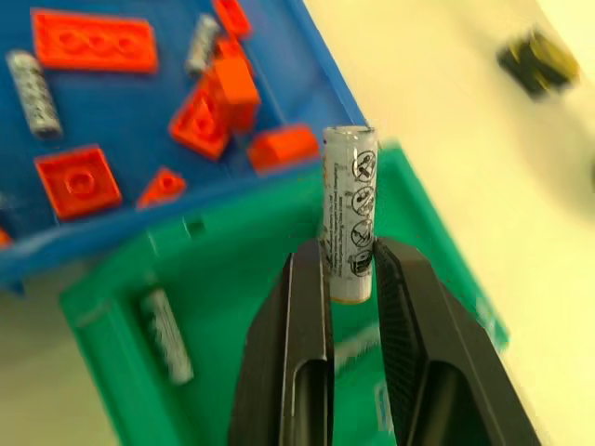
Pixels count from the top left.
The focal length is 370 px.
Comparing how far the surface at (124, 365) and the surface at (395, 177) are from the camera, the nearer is the surface at (124, 365).
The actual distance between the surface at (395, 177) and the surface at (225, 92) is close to 10 centimetres.
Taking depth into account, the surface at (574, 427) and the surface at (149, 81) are 37 centimetres apart.
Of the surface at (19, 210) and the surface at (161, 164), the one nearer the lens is the surface at (19, 210).
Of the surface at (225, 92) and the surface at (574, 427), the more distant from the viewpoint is the surface at (574, 427).
